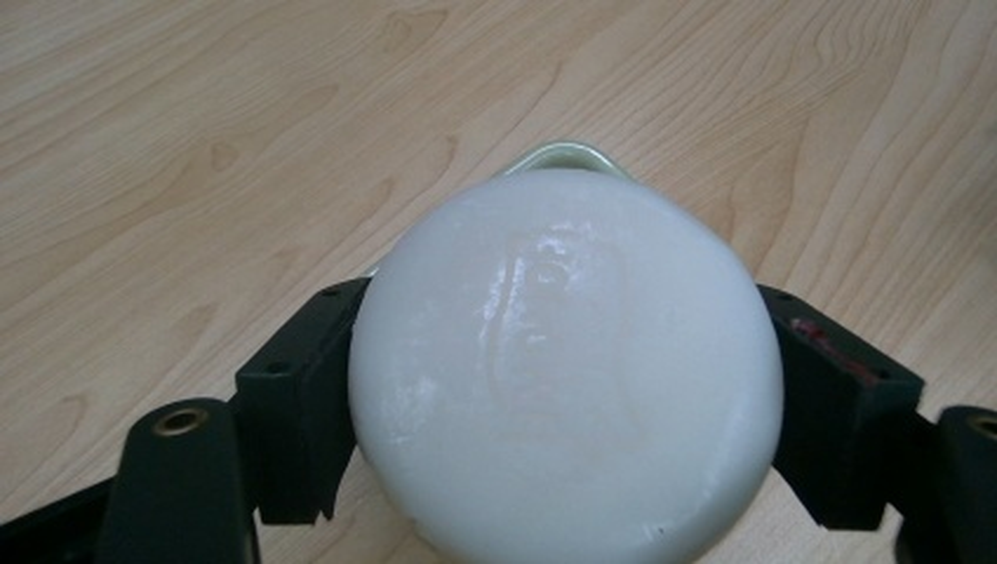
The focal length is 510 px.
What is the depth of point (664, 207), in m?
0.08
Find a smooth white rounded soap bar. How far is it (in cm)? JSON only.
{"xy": [565, 370], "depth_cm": 6.7}
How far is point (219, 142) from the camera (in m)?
0.22
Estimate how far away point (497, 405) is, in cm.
6.7
